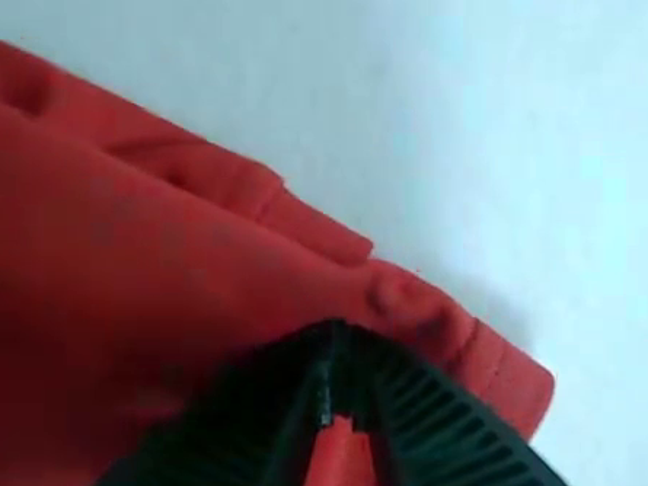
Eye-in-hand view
What is the distance between the red cloth at <123, 233> and point <63, 386>, measured point to point?
around 3 cm
What is the distance between point <380, 147> and point <171, 214>, measured point to point?
around 4 cm
What is the distance between point <607, 44> and point <459, 165>, measured point to point?
around 3 cm
